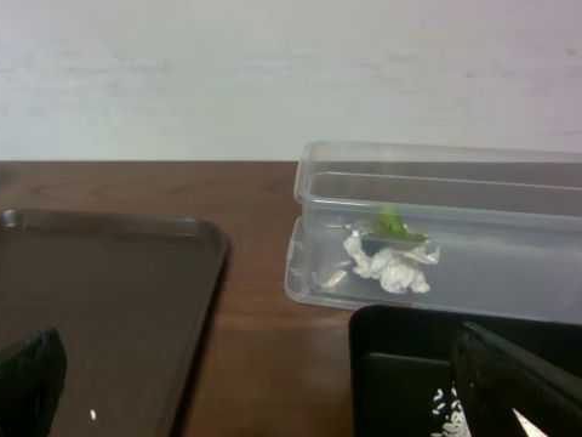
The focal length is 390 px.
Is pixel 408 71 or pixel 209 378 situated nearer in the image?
pixel 209 378

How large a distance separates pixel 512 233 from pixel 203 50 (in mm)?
435

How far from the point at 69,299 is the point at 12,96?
0.396m

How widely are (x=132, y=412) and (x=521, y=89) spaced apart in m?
0.611

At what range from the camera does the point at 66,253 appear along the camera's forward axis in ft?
1.270

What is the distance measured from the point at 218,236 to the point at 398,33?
1.173 ft

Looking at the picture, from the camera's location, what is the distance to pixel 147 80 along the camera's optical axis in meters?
0.542

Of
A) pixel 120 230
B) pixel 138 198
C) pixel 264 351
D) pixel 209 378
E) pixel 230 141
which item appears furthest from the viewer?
pixel 230 141

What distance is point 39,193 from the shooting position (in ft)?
1.622

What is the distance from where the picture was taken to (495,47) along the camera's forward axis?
0.541m

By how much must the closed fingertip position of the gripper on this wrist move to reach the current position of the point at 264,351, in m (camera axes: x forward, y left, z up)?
(0.206, 0.010, -0.067)

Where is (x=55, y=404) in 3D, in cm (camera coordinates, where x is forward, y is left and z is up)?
(8.8, 5.6, -4.5)

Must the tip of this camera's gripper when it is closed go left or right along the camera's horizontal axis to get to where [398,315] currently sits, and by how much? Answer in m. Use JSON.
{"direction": "right", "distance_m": 0.086}

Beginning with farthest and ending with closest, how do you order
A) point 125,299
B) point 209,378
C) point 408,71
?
point 408,71 > point 125,299 > point 209,378

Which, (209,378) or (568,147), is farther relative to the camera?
(568,147)

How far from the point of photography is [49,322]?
30.8 centimetres

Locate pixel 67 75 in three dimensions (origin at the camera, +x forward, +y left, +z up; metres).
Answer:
(0.533, 0.323, 0.206)

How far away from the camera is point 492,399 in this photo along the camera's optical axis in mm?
80

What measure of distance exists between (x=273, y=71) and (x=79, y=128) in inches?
12.13

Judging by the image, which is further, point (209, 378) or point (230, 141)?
point (230, 141)

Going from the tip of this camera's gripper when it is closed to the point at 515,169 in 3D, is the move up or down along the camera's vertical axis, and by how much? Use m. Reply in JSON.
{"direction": "up", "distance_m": 0.083}

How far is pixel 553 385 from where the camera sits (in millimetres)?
69

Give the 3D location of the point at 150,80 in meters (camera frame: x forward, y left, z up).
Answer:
(0.543, 0.201, 0.197)

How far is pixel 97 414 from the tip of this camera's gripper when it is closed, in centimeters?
21.3

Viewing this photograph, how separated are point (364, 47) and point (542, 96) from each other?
25.9cm

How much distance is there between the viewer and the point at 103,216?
0.432 meters

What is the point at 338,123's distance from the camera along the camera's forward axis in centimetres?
58.6
